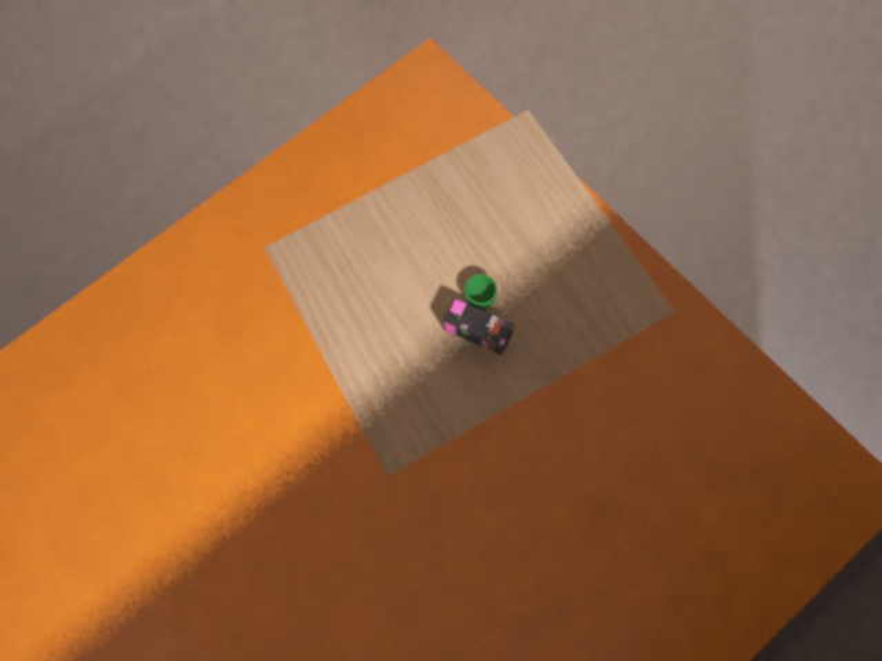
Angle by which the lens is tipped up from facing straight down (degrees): 19
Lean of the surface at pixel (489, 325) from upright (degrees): 90
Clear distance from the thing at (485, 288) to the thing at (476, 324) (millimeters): 9
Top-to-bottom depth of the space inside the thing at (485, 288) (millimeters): 20
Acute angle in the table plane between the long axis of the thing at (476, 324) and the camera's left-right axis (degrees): 26
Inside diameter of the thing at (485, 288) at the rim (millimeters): 38
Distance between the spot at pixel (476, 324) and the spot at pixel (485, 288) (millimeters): 72
